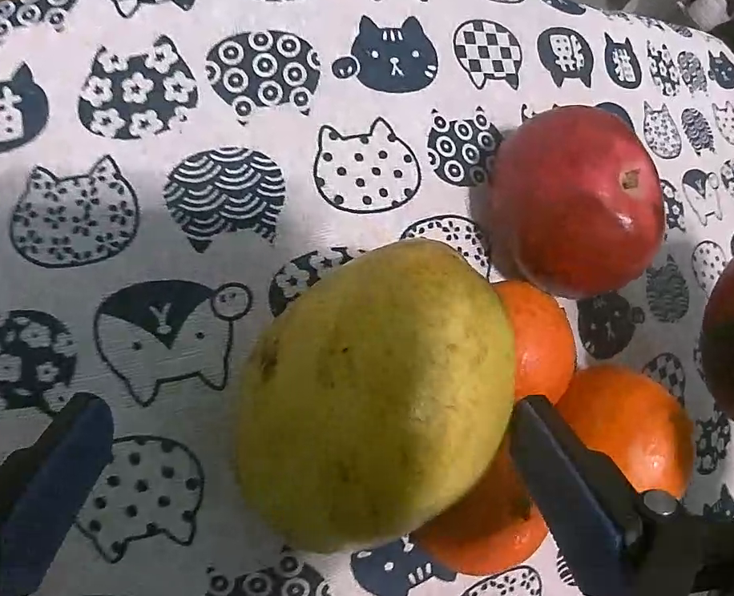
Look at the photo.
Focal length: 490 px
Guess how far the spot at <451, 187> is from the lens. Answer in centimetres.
approx. 18.8 centimetres
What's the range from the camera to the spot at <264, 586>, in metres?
approx. 0.130 metres
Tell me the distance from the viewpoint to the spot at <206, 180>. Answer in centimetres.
approx. 15.1 centimetres
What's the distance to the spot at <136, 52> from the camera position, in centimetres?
approx. 14.0 centimetres
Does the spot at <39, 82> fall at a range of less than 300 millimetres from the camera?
yes
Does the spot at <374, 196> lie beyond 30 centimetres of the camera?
no
